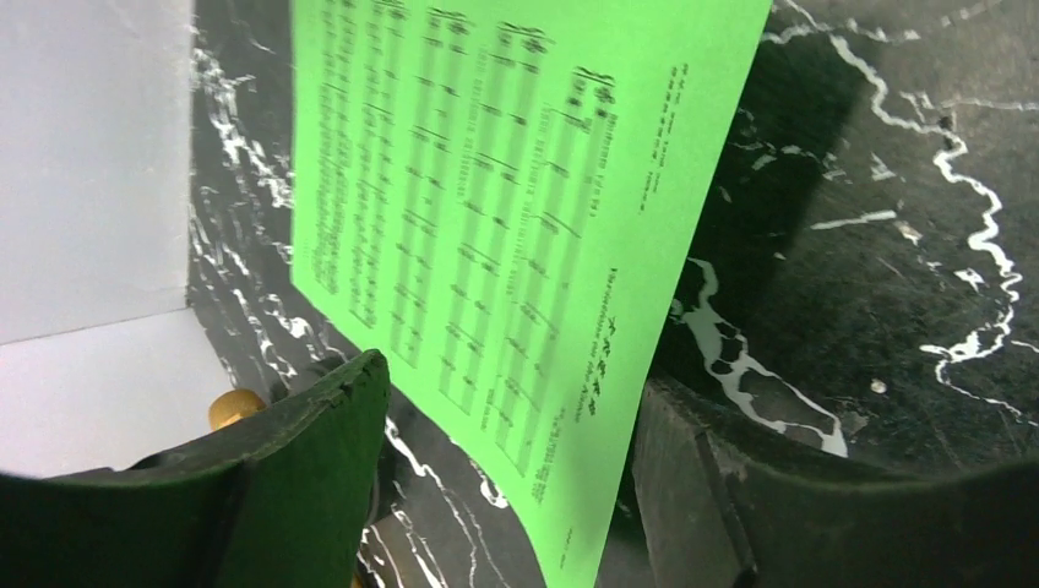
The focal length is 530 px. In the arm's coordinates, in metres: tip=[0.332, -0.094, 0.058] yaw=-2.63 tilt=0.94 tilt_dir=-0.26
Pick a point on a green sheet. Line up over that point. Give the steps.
Green sheet: at (513, 123)
Where the gripper would land: (597, 325)
Offset right in the picture ≈ -0.043 m
Offset up in the picture ≈ 0.067 m
Picture right, in the arm's axes = (cos(yaw), sin(yaw)) = (cos(-2.63), sin(-2.63)) = (-0.872, -0.490)
Picture up, in the arm's axes = (-sin(yaw), cos(yaw)) = (0.490, -0.872)
Move = offset right * picture right + offset up * picture up = -0.043 * (-0.872, -0.490) + 0.067 * (0.490, -0.872) = (0.070, -0.037) m
Target = tip + move = (0.332, -0.094) + (0.070, -0.037) = (0.402, -0.131) m
Distance to move = sqrt(0.070^2 + (-0.037)^2) = 0.079 m
Lined up before the move (within 0.02 m)? 0.079 >= 0.02, so no
